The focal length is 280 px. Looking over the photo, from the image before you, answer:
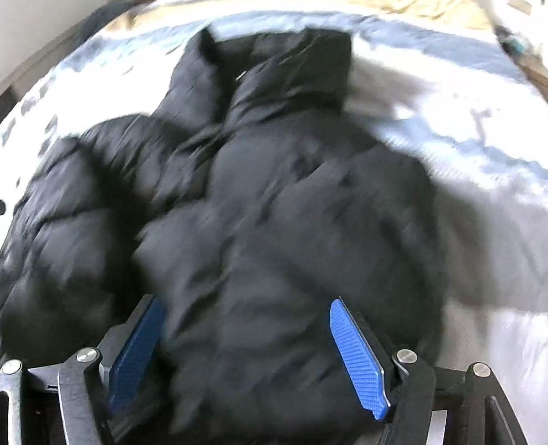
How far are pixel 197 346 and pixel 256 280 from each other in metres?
0.055

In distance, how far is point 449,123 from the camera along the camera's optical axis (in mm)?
353

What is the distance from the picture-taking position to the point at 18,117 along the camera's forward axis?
0.583 m

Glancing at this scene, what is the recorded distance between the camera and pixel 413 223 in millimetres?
185

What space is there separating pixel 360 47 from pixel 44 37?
180.3cm

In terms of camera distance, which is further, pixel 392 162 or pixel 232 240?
pixel 392 162

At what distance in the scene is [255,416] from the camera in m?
0.134

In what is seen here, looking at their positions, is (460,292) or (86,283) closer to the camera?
(86,283)

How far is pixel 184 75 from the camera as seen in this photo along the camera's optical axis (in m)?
0.378

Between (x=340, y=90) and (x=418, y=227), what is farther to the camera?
(x=340, y=90)

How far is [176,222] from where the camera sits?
0.640 ft

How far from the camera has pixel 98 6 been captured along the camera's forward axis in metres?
1.223

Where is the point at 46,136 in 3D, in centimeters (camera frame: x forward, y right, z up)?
(47.7, -52.4, 20.7)

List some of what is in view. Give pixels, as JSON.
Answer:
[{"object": "bed cover", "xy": [514, 210]}]

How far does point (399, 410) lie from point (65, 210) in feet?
0.951

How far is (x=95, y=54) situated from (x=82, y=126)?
624mm

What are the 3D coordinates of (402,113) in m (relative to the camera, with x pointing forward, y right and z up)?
(0.367, 0.193, 0.160)

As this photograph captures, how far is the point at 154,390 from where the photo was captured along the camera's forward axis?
0.467 ft
